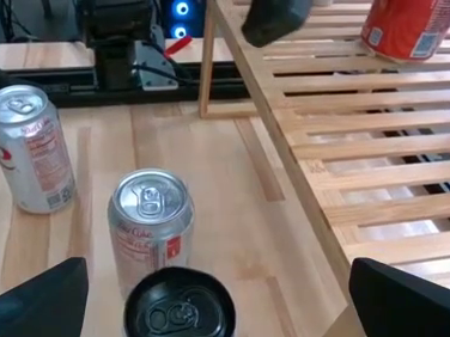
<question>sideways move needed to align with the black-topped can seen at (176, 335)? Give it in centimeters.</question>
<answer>Left by 1.9 cm.</answer>
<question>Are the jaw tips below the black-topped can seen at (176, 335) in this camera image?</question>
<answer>No.</answer>
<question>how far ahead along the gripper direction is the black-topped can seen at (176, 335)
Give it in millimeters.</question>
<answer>Around 55 mm.</answer>
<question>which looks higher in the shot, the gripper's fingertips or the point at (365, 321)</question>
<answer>The gripper's fingertips.</answer>
